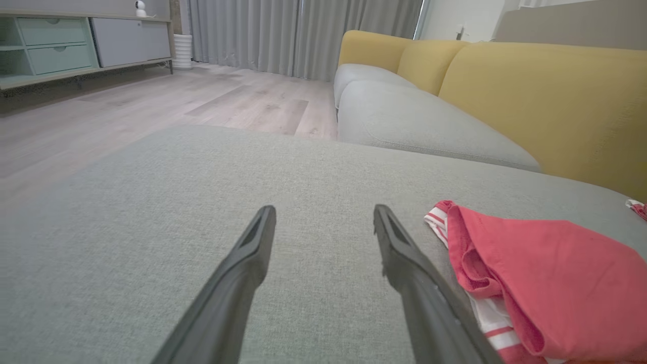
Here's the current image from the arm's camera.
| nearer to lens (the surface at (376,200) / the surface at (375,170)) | the surface at (376,200) |
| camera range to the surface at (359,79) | 1.633 metres |
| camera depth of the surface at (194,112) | 1.657 metres |
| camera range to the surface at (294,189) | 0.306 metres |
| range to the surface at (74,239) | 0.210 metres |
